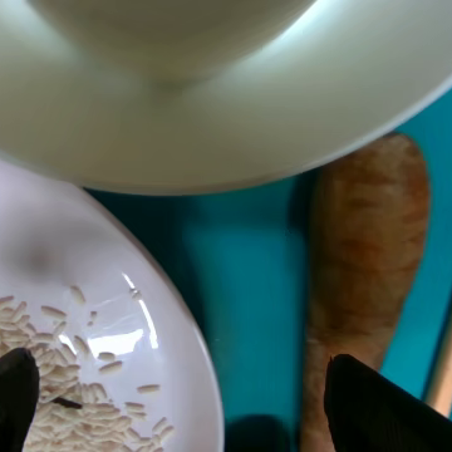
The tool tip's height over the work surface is 0.03 meters.
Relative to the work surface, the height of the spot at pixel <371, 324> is 0.02 meters.
